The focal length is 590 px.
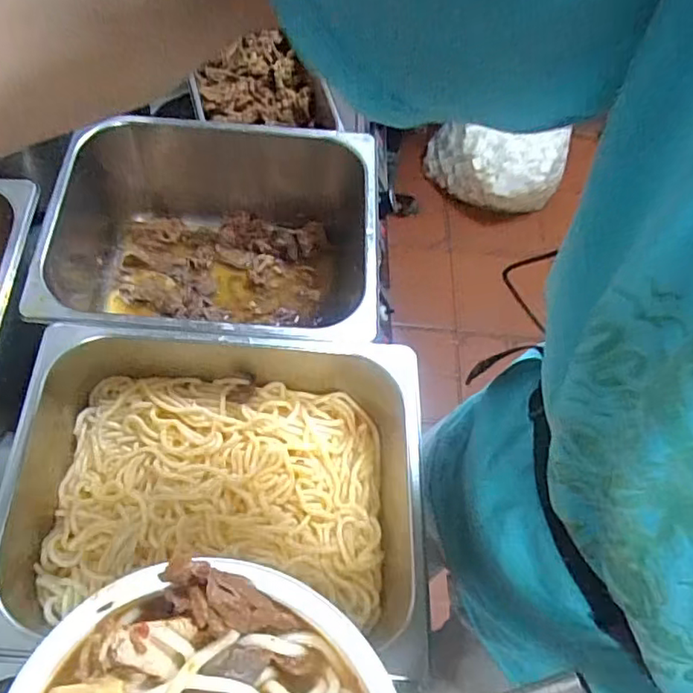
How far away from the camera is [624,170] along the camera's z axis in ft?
0.991

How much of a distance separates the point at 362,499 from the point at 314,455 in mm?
57

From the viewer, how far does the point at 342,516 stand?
0.517 metres

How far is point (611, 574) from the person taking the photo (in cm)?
33.6

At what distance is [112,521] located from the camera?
1.574 ft

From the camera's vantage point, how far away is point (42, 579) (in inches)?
17.27

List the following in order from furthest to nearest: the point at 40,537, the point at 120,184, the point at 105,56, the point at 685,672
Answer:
the point at 120,184 > the point at 40,537 > the point at 685,672 > the point at 105,56

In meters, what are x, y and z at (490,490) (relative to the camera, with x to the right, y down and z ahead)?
(0.105, 0.109, 0.460)

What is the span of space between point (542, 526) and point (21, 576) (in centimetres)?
39.4

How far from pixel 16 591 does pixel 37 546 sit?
0.134 feet

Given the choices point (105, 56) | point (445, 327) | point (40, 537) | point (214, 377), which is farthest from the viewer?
point (445, 327)

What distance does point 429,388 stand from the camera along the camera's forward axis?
175.4cm

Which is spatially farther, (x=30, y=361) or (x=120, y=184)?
(x=120, y=184)

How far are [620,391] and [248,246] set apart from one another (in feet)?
1.668

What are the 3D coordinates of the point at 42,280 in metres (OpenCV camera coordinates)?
(-0.277, -0.060, 0.510)

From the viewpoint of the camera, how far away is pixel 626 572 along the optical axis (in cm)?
32.3

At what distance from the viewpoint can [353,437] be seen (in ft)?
1.824

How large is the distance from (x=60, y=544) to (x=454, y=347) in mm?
1420

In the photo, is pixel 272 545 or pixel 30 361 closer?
pixel 272 545

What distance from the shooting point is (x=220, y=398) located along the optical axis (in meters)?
0.546

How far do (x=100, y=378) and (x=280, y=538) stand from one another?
0.226m

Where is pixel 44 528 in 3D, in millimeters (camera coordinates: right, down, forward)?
(-259, 156, 472)
